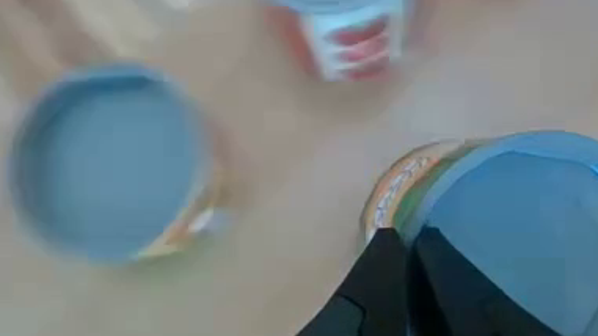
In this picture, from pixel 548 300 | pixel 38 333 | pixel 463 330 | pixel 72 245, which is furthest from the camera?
pixel 38 333

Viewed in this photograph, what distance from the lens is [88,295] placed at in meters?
0.20

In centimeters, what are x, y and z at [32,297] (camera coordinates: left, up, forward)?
(10.1, -4.9, 20.1)

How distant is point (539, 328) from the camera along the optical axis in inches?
2.44

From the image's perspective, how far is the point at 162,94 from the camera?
0.574 feet

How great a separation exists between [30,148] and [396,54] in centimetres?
13.0

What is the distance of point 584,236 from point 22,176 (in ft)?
0.54

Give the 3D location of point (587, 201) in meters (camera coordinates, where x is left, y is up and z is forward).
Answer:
(-0.067, -0.008, 0.112)

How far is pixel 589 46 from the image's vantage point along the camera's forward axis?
0.18 metres

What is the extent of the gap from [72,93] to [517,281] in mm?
149

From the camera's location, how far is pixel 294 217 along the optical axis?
0.19m

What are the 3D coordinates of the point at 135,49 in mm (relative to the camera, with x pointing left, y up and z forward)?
(66, 48, 212)

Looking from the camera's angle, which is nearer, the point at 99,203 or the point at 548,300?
the point at 548,300

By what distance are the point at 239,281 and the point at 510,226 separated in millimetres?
106

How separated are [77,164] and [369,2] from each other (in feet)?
0.36

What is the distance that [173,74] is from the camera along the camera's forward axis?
0.675ft

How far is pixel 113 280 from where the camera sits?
0.20m

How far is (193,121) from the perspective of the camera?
17.0cm

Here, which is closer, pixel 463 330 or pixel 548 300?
pixel 463 330

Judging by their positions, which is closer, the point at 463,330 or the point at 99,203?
the point at 463,330

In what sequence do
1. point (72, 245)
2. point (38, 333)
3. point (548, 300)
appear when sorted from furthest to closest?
point (38, 333) → point (72, 245) → point (548, 300)

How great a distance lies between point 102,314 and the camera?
0.638 feet
